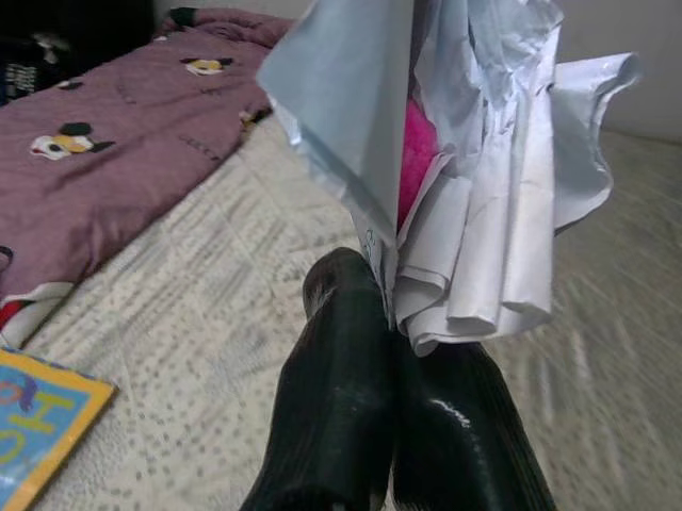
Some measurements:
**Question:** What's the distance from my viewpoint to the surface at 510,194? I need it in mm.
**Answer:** The camera sees the surface at 510,194 at a depth of 66 mm.

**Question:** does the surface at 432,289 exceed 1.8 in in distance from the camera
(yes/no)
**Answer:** yes

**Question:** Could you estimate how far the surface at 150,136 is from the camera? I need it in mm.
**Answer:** In camera coordinates, the surface at 150,136 has a depth of 806 mm.

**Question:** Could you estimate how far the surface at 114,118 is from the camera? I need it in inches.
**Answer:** The surface at 114,118 sits 33.7 in from the camera.

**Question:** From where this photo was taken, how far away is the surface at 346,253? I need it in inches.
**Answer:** Looking through the camera, the surface at 346,253 is about 3.3 in away.

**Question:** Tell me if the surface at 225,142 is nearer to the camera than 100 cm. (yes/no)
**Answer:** yes

